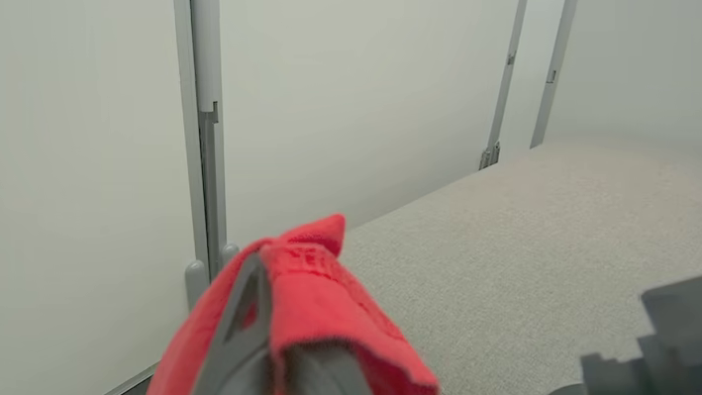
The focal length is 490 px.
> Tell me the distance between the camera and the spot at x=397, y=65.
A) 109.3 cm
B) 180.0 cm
A) 109.3 cm
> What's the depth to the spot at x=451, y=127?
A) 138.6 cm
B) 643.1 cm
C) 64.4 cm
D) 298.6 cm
A) 138.6 cm
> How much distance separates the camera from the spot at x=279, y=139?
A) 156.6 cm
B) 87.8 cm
B) 87.8 cm
